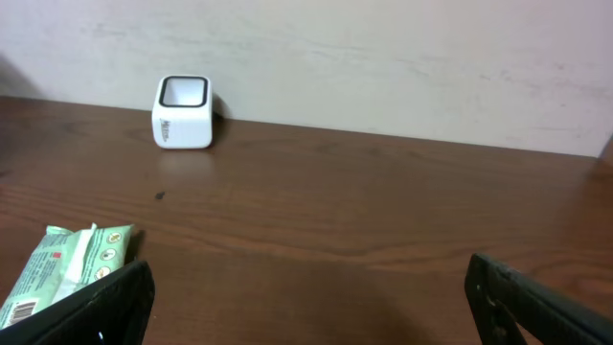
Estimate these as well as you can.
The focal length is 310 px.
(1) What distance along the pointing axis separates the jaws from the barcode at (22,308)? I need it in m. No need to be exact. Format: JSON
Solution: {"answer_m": 0.09}
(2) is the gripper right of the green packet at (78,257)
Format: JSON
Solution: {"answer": true}
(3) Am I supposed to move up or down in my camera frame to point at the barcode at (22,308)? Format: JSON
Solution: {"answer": "down"}
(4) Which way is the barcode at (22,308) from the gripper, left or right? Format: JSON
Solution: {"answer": "left"}
